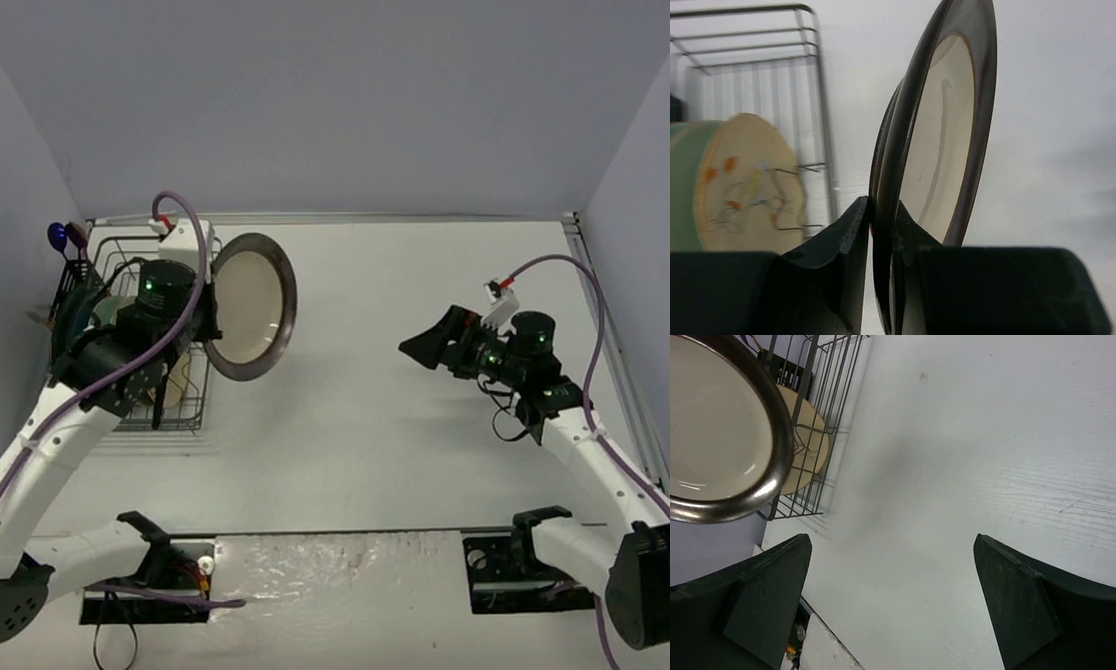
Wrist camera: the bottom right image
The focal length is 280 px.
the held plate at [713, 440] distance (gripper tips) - 0.25 m
